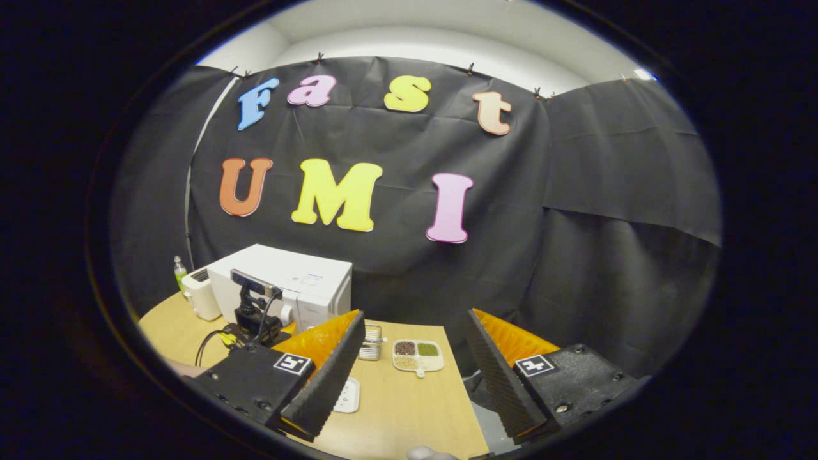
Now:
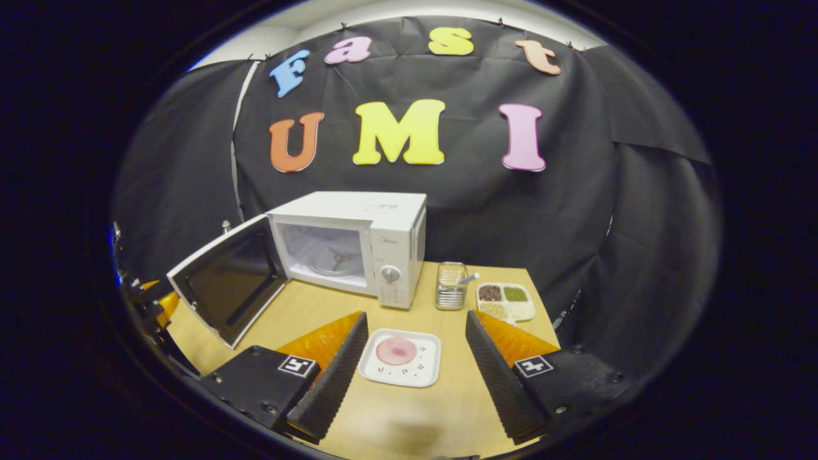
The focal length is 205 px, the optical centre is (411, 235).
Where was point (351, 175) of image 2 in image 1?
[290, 231]
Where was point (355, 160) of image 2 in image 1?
[294, 217]
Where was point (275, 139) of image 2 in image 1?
[225, 177]
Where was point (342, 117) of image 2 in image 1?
[288, 170]
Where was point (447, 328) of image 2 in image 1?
[365, 374]
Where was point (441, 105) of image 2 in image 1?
[378, 170]
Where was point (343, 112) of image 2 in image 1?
[289, 164]
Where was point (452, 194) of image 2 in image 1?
[377, 262]
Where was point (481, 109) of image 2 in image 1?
[416, 177]
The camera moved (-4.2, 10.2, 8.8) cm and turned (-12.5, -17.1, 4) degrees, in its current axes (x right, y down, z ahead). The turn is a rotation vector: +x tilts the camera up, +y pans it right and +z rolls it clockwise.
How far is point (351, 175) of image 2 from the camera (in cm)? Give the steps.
Same point in image 1: (290, 231)
Lens distortion: too large to triangulate
Estimated depth ≈ 75.1 cm
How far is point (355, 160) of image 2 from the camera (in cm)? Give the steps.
Same point in image 1: (294, 217)
Lens distortion: too large to triangulate
Estimated depth ≈ 72.7 cm
